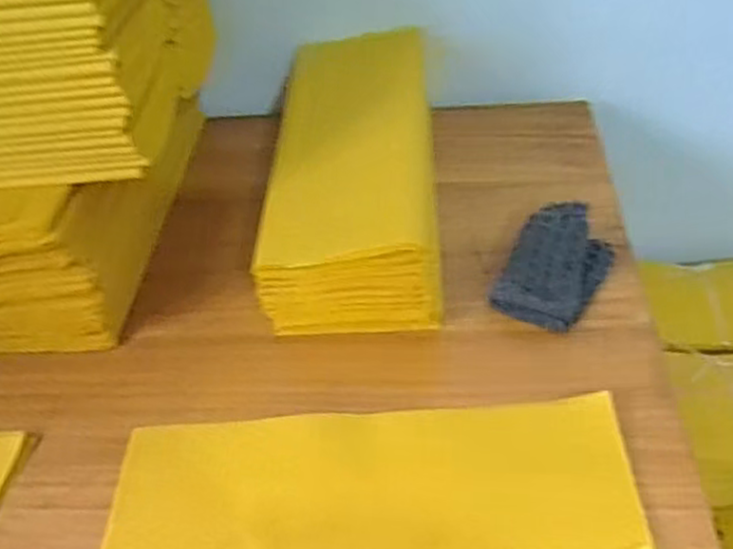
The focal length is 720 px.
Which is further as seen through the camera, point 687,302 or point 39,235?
point 687,302

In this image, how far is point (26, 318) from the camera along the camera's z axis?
1.775 ft

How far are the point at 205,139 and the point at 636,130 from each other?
0.670m

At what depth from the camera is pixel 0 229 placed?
48.3 centimetres

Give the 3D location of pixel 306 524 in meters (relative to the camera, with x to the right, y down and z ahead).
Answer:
(-0.036, 0.149, 0.431)

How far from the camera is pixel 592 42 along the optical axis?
3.488 ft

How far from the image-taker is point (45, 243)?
0.476m

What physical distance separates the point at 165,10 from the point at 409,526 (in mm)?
415

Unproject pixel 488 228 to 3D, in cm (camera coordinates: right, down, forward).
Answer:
(10.1, -3.8, 60.0)

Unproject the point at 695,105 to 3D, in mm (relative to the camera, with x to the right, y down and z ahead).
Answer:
(468, -239, 1028)

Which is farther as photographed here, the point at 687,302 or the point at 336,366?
the point at 687,302

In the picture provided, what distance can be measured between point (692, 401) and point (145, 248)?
538 mm

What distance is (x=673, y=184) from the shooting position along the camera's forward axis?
1.088 m

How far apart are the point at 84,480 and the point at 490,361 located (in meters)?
0.289

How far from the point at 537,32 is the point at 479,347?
0.741 meters

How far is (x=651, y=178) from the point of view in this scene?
3.614 feet

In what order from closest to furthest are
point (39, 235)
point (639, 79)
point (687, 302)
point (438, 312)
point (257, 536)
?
1. point (257, 536)
2. point (39, 235)
3. point (438, 312)
4. point (687, 302)
5. point (639, 79)

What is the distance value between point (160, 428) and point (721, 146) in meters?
0.889

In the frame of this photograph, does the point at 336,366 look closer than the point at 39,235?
No

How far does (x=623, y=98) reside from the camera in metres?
1.068

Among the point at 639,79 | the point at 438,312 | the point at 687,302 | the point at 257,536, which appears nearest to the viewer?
the point at 257,536

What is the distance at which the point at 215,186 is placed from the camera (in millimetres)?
690

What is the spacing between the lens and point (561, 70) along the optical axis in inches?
43.78
